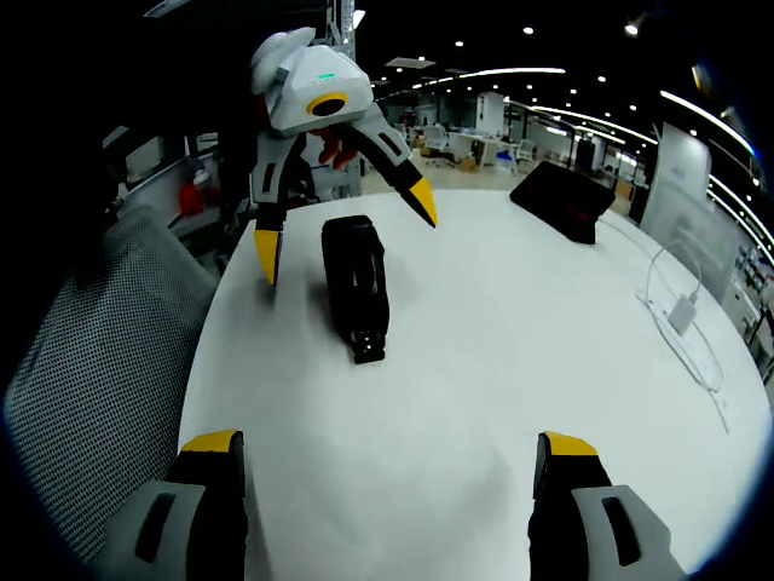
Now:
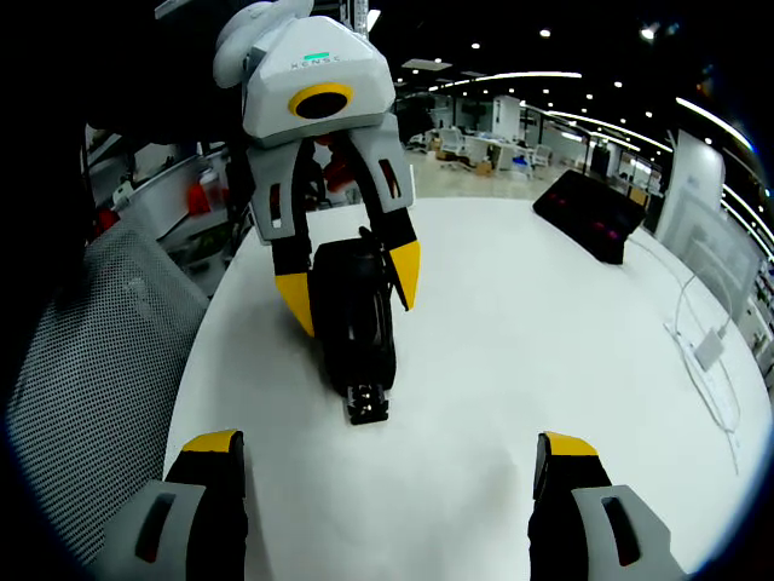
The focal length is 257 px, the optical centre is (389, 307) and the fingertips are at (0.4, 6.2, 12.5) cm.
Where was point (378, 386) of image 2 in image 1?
[376, 332]
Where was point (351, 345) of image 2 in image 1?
[354, 292]
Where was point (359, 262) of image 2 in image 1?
[358, 229]
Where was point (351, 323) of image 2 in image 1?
[355, 269]
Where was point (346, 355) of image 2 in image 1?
[350, 302]
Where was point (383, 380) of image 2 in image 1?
[380, 327]
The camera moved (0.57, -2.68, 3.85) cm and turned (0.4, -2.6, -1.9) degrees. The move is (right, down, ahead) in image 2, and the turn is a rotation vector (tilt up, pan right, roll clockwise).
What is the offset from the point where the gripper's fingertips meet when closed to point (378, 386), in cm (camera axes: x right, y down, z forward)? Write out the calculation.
In image 1: (376, 332)
Lens distortion: small
Without the rotation = (376, 332) rotated by (-0.4, 2.6, 1.9) degrees = (387, 334)
Disparity in y = 334 − 386 = -52 px
Pixels from centre = 334 − 307 = 27 px
Depth = (focal length × move down − pixels from centre × move ahead) / disparity = (257 × (-2.68) − 27 × 3.85) / (-52) = (-688.76 − 103.95) / (-52) = -792.71 / (-52) = 15.2 cm
Right of the camera ≈ -0.6 cm
Down from the camera ≈ 4.9 cm
Offset = (right, down, depth) − fingertips = (-0.6, 4.9, 15.2) − (0.4, 6.2, 12.5) = (-1.0, -1.3, 2.7) cm
Between the fingers? no
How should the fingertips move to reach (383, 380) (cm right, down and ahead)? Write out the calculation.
In image 1: (380, 327)
Lens distortion: small
Without the rotation = (380, 327) rotated by (-0.4, 2.6, 1.9) degrees = (391, 329)
Disparity in y = 329 − 380 = -51 px
Pixels from centre = 329 − 307 = 22 px
Depth = (focal length × move down − pixels from centre × move ahead) / disparity = (257 × (-2.68) − 22 × 3.85) / (-51) = (-688.76 − 84.7) / (-51) = -773.46 / (-51) = 15.2 cm
Right of the camera ≈ -0.3 cm
Down from the camera ≈ 4.5 cm
Offset = (right, down, depth) − fingertips = (-0.3, 4.5, 15.2) − (0.4, 6.2, 12.5) = (-0.7, -1.7, 2.7) cm
Between the fingers? no
